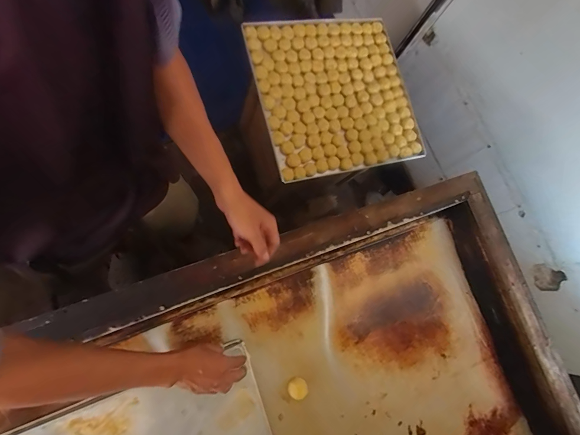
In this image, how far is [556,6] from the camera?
3.144ft

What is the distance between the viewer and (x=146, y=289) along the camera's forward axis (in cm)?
60.7

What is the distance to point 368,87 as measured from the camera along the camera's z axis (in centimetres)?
107.3

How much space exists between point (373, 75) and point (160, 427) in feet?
3.646

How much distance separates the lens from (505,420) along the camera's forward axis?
0.789 metres

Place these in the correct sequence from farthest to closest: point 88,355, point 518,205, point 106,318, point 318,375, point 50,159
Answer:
point 518,205, point 318,375, point 106,318, point 88,355, point 50,159

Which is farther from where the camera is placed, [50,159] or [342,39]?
[342,39]

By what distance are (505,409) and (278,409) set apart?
0.563m

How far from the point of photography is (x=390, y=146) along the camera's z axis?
106.3cm

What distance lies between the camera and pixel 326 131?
101.9 cm

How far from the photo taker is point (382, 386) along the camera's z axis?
0.738 meters

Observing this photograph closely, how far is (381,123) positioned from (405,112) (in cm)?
9.9

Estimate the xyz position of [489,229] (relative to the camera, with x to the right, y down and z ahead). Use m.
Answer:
(0.488, 0.028, 0.803)

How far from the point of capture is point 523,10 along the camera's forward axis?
3.544 ft

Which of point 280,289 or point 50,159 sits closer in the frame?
point 50,159

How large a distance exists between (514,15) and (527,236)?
2.339 feet

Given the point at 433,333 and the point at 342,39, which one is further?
the point at 342,39

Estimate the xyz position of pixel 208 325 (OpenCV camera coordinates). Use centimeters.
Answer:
(-16.9, 22.5, 68.6)

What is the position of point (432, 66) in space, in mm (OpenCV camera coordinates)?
(571, -604, 1318)

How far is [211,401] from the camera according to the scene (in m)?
0.623

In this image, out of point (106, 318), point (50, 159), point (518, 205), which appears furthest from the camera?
point (518, 205)

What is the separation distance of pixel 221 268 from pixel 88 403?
32.7 centimetres

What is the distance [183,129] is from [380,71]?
876 millimetres
